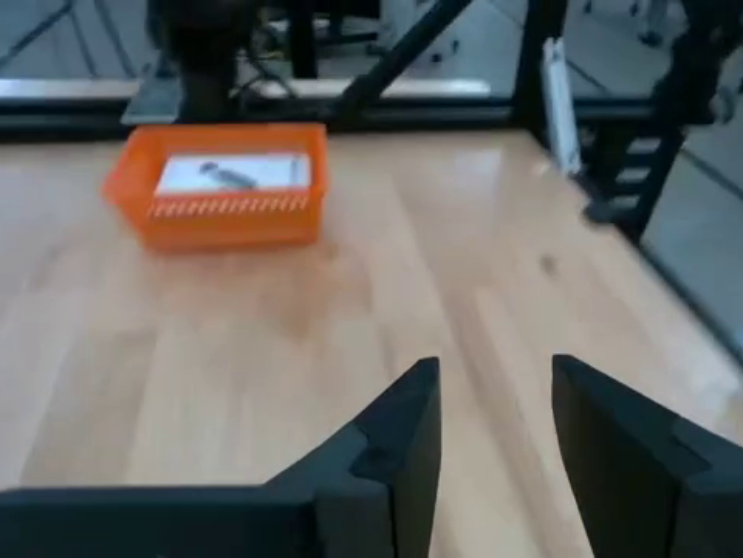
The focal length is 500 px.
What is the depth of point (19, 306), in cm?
33.0
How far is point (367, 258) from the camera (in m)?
0.40
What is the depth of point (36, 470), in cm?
24.6
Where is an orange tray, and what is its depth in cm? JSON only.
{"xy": [257, 217], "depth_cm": 37.5}
